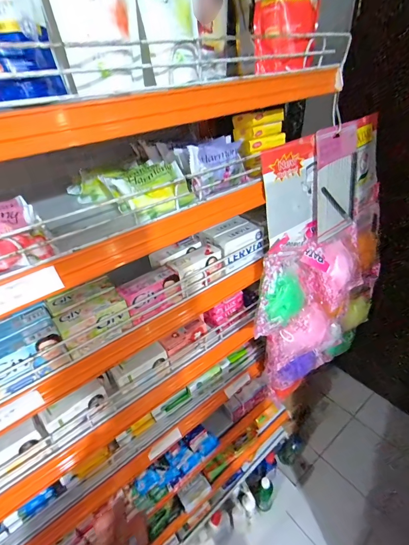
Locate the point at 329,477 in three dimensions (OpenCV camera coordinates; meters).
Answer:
(0.562, 0.923, 1.351)

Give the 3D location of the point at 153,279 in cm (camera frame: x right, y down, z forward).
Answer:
(-7.7, 1.0, 45.1)

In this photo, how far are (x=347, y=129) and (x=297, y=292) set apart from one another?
316 millimetres

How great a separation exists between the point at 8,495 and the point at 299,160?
28.01 inches

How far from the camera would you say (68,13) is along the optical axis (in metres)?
0.271

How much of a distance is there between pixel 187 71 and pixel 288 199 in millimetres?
265

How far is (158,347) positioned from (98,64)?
0.415 meters

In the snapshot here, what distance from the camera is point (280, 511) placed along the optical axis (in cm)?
119.1

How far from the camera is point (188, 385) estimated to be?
645 millimetres

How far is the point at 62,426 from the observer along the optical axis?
447 mm

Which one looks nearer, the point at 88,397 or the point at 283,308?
the point at 88,397

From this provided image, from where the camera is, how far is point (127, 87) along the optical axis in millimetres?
321

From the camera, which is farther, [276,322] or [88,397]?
[276,322]

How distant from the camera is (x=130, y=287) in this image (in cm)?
43.5

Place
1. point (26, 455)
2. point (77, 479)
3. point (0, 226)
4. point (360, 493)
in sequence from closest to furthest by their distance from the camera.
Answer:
point (0, 226) → point (26, 455) → point (77, 479) → point (360, 493)

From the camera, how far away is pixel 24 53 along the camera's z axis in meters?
0.269

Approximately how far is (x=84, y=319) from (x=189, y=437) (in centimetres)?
41.3

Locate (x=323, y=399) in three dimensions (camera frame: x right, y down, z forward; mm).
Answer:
(588, 631, 1487)

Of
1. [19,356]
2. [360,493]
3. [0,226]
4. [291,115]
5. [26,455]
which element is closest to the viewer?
[0,226]

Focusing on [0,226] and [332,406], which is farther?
[332,406]

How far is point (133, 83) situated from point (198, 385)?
56.1cm

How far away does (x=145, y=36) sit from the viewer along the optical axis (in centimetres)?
31.2

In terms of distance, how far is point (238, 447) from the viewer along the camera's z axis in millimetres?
935
